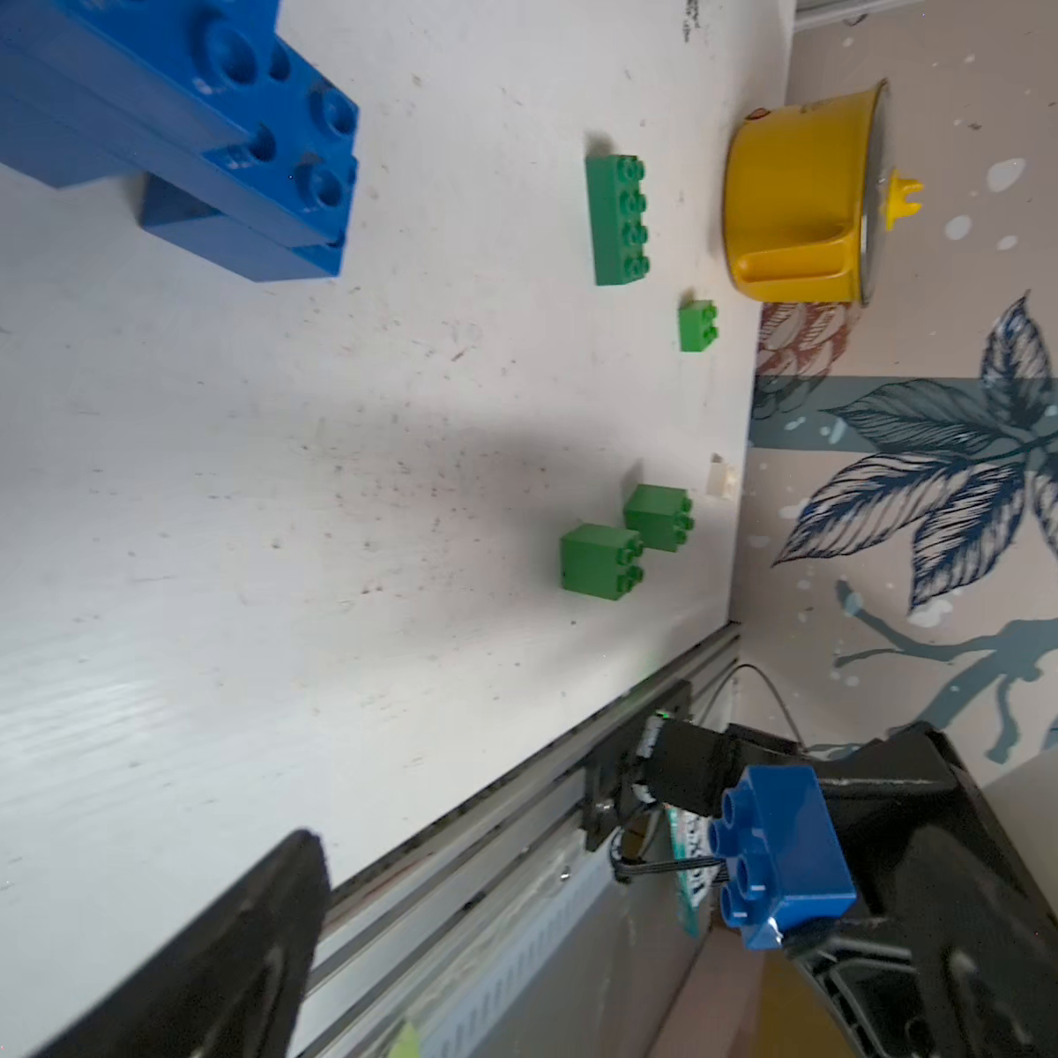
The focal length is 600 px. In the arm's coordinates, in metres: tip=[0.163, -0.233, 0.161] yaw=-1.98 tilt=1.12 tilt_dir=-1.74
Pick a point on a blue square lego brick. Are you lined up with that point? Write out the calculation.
Blue square lego brick: at (787, 887)
Where the gripper would land, going straight down: (111, 653)
Offset right in the image ≈ 0.051 m
Offset up in the image ≈ -0.043 m
Image right, in the arm's axes = (cos(yaw), sin(yaw)) = (cos(-1.98), sin(-1.98)) = (-0.398, -0.917)
Image up, in the arm's axes = (-sin(yaw), cos(yaw)) = (0.917, -0.398)
Move = offset right * image right + offset up * image up = 0.051 * (-0.398, -0.917) + (-0.043) * (0.917, -0.398) = (-0.060, -0.030) m
Target = tip + move = (0.163, -0.233) + (-0.060, -0.030) = (0.103, -0.263) m
Distance to move = sqrt((-0.060)^2 + (-0.030)^2) = 0.067 m
Lined up (within 0.02 m)? 0.067 >= 0.02, so no
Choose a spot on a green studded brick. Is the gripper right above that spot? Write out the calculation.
Green studded brick: at (599, 548)
Where the gripper would land, going straight down: (111, 653)
Offset right in the image ≈ 0.224 m
Offset up in the image ≈ -0.031 m (measured in the arm's xy plane; from this camera angle, the point appears above the landing spot)
Image right, in the arm's axes = (cos(yaw), sin(yaw)) = (cos(-1.98), sin(-1.98)) = (-0.398, -0.917)
Image up, in the arm's axes = (-sin(yaw), cos(yaw)) = (0.917, -0.398)
Move = offset right * image right + offset up * image up = 0.224 * (-0.398, -0.917) + (-0.031) * (0.917, -0.398) = (-0.118, -0.193) m
Target = tip + move = (0.163, -0.233) + (-0.118, -0.193) = (0.045, -0.426) m
Distance to move = sqrt((-0.118)^2 + (-0.193)^2) = 0.226 m
Lined up (within 0.02 m)? 0.226 >= 0.02, so no
